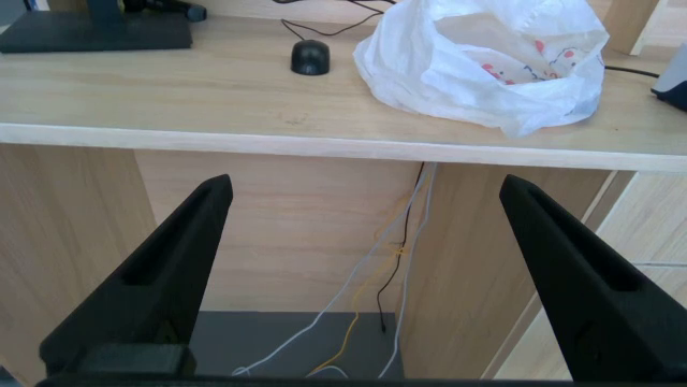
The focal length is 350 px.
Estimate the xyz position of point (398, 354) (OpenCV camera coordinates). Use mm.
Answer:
(194, 488, 1097)

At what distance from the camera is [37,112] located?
334mm

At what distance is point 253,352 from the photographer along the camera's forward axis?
1.079m

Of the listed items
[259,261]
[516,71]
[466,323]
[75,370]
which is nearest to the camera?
[75,370]

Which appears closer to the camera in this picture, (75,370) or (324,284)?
(75,370)

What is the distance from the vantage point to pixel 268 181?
33.86 inches

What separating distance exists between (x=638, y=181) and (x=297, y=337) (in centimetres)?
99.4

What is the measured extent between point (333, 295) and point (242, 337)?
31.5 centimetres

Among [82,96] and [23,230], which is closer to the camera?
[82,96]

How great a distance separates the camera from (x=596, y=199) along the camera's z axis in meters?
0.371

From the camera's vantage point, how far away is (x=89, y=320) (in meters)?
0.068

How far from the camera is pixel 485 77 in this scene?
283 mm

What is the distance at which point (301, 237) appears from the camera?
981 millimetres

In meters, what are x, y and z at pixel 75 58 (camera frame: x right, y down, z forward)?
(-0.316, -0.171, 0.422)

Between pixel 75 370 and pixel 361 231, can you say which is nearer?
pixel 75 370

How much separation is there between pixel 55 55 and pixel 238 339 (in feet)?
2.995

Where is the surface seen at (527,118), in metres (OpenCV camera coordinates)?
(0.165, -0.070, 0.299)

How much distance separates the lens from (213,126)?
12.71 inches

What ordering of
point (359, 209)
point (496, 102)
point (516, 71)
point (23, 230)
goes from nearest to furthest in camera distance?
point (496, 102) → point (516, 71) → point (23, 230) → point (359, 209)

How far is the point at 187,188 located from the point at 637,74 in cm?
90.9

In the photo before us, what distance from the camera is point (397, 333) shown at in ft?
3.692

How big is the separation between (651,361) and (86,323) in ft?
0.359

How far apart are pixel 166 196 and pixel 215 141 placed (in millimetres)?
654
